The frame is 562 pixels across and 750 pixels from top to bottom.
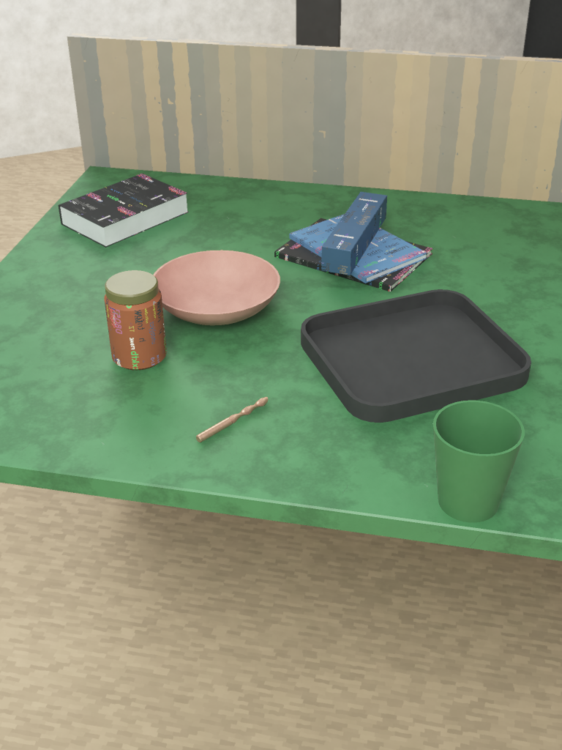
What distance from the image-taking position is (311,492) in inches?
41.35

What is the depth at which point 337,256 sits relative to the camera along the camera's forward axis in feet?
4.58

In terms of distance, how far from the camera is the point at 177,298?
137.6 centimetres

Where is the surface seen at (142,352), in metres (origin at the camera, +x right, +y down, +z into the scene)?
(-0.176, -0.028, 1.224)

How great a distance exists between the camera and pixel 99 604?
6.301 ft

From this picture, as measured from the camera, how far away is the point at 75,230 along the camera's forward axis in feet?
5.17

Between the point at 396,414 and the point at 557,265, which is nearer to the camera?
the point at 396,414

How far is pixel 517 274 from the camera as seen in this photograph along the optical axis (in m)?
1.45

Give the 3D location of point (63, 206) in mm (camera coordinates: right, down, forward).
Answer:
(-355, -274, 1569)

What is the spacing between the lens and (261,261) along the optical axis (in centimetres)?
139.4

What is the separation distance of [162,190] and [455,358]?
0.63 meters

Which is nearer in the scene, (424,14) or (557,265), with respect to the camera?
(557,265)

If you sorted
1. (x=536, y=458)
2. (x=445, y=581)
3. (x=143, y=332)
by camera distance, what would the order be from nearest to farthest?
(x=536, y=458)
(x=143, y=332)
(x=445, y=581)

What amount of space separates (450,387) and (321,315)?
227 mm

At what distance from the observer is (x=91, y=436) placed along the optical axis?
3.721 ft

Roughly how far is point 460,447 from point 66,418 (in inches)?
18.53

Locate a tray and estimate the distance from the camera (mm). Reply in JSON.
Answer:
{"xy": [413, 354], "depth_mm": 1264}

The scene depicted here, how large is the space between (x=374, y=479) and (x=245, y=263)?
0.47 m
